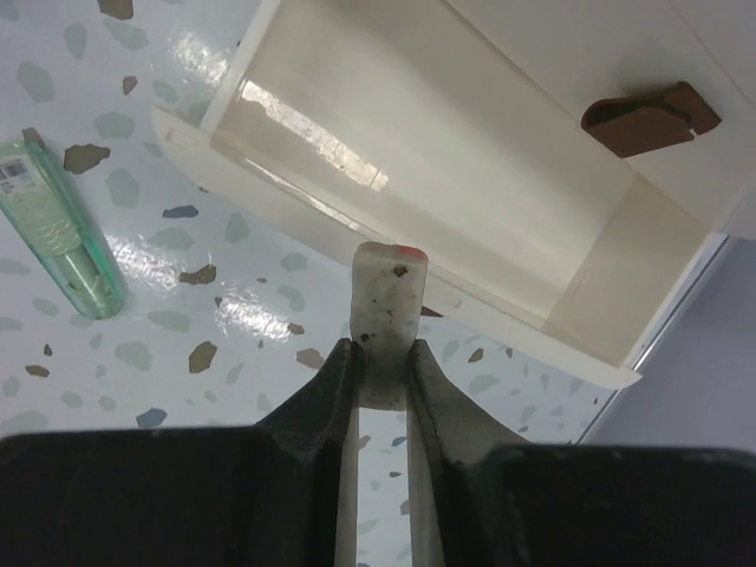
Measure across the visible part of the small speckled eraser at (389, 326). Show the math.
Physical size: about 1.9 cm
Edges: (350, 321), (417, 331)
Size in pixels = sqrt((417 - 350)^2 + (331 - 321)^2) = 68 px
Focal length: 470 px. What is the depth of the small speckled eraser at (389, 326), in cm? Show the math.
Depth = focal length * physical size / size in pixels = 470 * 1.9 / 68 = 13.1 cm
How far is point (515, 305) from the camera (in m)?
0.312
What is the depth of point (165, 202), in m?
0.225
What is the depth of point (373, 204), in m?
0.259
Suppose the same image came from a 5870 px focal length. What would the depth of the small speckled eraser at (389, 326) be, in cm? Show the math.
Depth = focal length * physical size / size in pixels = 5870 * 1.9 / 68 = 164.0 cm
